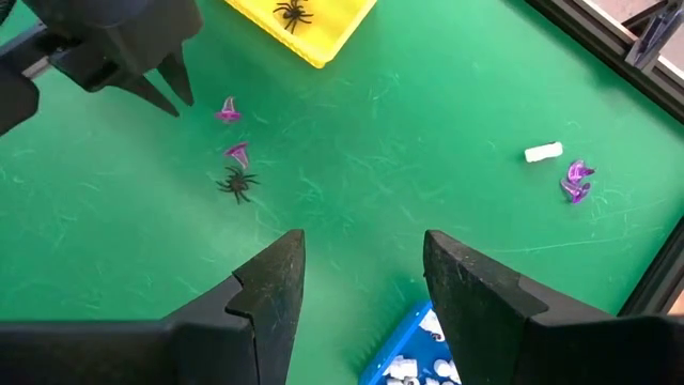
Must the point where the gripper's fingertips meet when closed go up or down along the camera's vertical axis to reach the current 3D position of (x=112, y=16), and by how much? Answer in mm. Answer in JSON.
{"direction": "up", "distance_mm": 94}

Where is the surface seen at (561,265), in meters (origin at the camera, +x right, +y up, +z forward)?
(0.203, -0.069, 0.315)

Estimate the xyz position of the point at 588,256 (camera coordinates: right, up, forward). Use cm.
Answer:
(22.9, -6.0, 31.7)

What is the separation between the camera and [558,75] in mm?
323

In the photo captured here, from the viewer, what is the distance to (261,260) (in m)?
0.082

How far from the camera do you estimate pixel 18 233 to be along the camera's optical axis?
0.288 metres

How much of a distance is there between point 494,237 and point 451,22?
201mm

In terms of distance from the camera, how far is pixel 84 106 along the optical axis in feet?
0.970

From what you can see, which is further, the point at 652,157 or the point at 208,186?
the point at 652,157

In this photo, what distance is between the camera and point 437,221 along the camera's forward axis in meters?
0.310

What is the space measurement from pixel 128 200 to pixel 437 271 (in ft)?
0.945

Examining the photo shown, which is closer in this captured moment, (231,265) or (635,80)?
(231,265)

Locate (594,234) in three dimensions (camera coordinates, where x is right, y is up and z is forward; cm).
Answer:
(23.5, -4.1, 31.8)

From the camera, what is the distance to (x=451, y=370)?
11.50 inches

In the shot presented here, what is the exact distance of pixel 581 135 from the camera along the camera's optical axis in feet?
1.054

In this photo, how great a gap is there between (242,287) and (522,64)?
1.127ft

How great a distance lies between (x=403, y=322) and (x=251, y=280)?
248 millimetres

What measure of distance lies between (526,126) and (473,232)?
0.110 metres

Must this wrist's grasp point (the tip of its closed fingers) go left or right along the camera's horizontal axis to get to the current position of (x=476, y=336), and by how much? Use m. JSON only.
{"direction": "right", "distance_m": 0.019}

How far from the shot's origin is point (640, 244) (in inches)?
12.60

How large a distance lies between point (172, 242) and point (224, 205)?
54 millimetres

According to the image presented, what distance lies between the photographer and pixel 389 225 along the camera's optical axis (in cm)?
30.7

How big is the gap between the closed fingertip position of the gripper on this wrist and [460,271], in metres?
0.033

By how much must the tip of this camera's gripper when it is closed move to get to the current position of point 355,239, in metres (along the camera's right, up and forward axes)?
(0.003, -0.024, 0.196)
